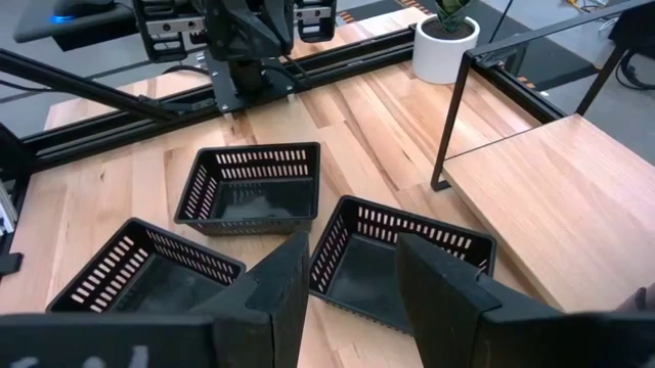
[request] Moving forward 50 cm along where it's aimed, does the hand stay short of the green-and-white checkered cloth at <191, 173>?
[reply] I don't see a green-and-white checkered cloth.
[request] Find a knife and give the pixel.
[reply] I can't answer that: there isn't a knife in the photo.
